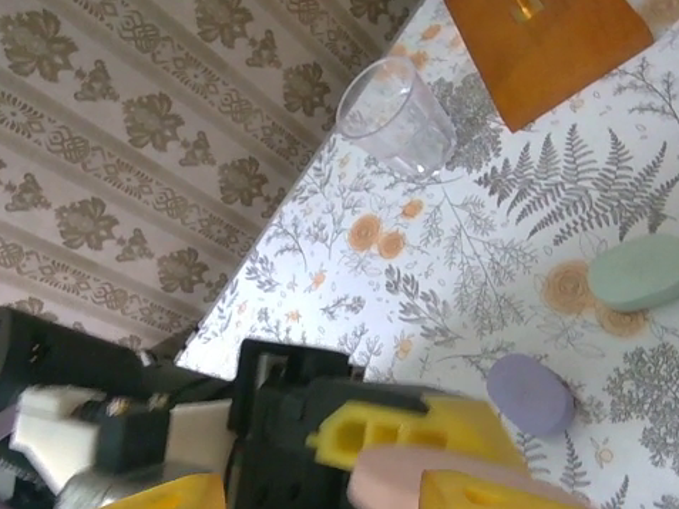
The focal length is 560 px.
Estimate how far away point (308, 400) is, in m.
0.176
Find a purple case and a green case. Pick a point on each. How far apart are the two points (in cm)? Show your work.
Purple case: pixel (530, 394), depth ~ 35.9 cm
Green case: pixel (642, 272), depth ~ 34.1 cm
Gap across the image ~ 10.1 cm
Depth gap = 35.9 - 34.1 = 1.8 cm
Straight-line distance = sqrt(gap across the image**2 + depth gap**2) = sqrt(10.1**2 + 1.8**2) = 10.3 cm
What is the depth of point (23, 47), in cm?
53.5
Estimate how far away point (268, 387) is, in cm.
18.7
